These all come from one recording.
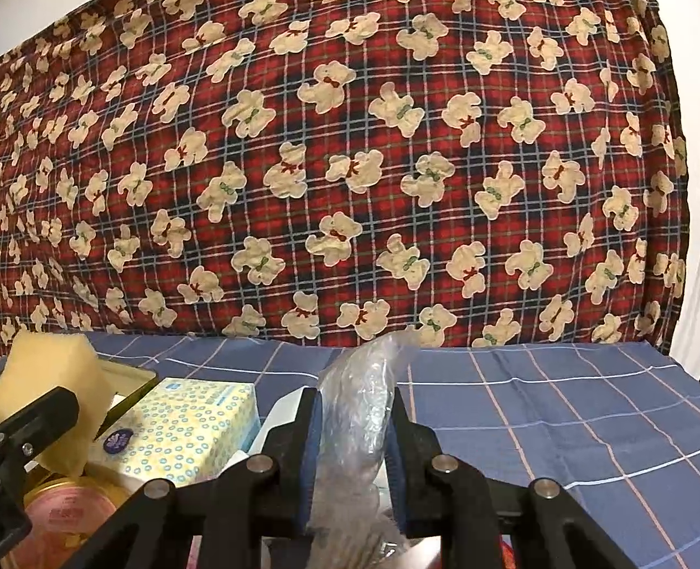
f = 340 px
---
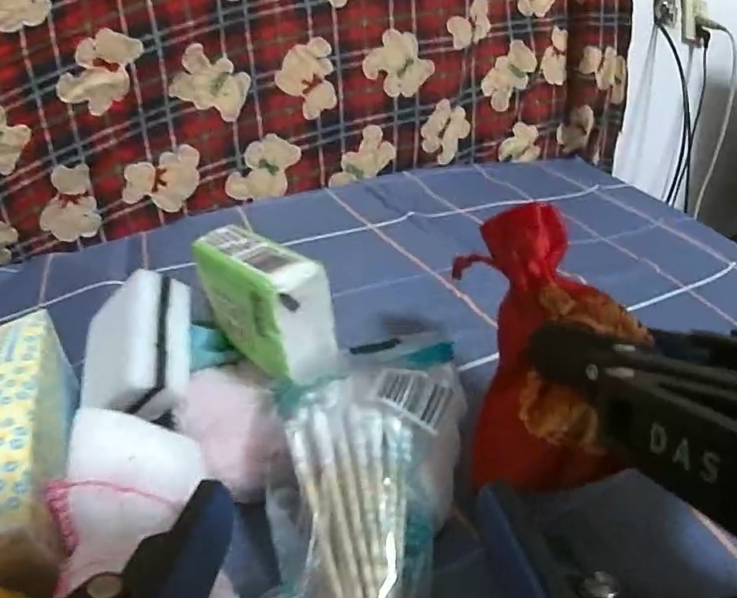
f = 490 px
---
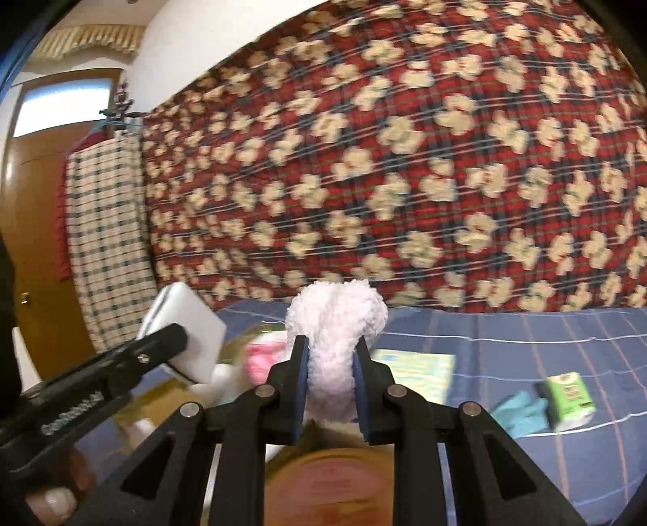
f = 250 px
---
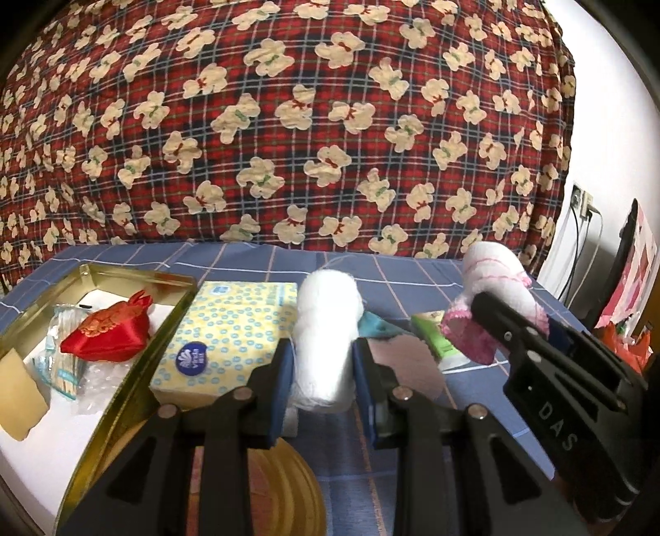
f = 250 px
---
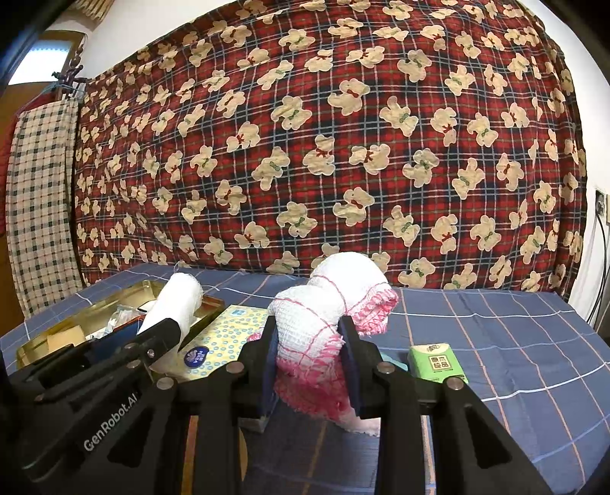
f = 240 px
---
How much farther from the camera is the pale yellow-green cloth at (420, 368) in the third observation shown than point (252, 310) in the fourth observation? 0.038 metres
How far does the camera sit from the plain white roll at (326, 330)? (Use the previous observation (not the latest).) 0.119 metres
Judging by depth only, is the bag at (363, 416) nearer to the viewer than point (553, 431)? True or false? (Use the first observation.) true
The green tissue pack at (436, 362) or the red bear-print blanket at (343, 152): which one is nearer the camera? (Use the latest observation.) the green tissue pack
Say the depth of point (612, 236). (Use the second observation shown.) 0.392 metres
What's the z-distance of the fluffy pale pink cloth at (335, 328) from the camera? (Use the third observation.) 0.109 metres
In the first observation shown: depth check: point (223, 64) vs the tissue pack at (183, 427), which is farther point (223, 64)
